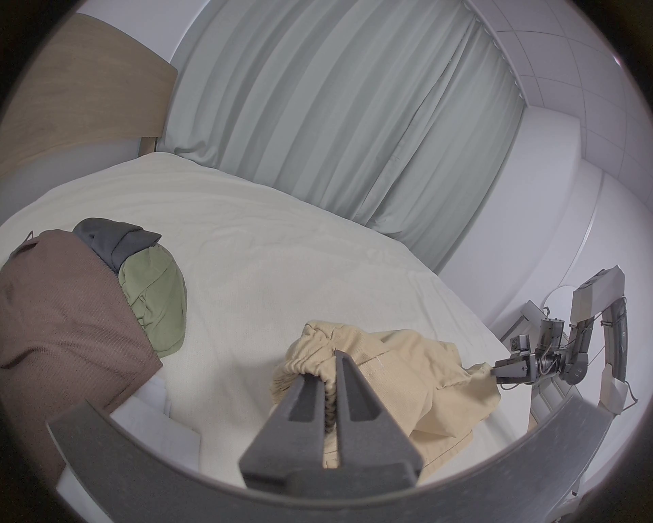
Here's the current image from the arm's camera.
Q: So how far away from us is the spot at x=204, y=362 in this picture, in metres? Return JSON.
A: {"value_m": 0.155}
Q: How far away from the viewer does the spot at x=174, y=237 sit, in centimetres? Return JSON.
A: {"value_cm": 27.5}
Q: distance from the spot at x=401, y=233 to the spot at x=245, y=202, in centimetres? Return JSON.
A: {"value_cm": 134.8}
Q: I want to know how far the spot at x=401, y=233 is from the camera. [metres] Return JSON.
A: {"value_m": 1.519}
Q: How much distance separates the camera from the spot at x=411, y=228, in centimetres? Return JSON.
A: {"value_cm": 152.2}
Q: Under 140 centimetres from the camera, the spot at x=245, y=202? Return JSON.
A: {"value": true}
